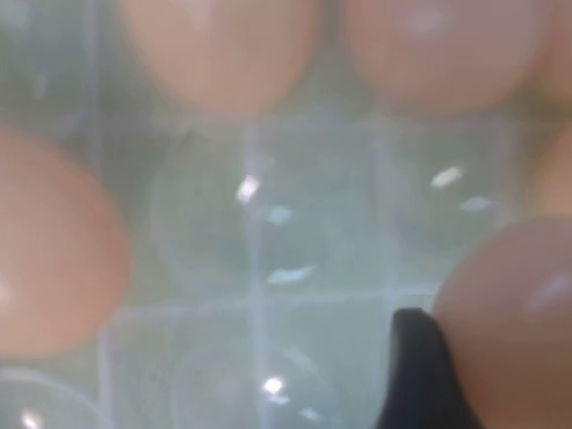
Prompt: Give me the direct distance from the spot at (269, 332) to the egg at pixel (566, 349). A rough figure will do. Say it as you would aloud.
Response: ten centimetres

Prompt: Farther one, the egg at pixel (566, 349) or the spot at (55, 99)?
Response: the spot at (55, 99)

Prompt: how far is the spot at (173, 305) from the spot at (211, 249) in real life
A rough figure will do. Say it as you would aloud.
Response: two centimetres

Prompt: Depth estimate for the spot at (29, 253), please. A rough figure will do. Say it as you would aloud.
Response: fourteen centimetres

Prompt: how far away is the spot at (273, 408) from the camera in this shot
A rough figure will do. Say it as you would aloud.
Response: nineteen centimetres

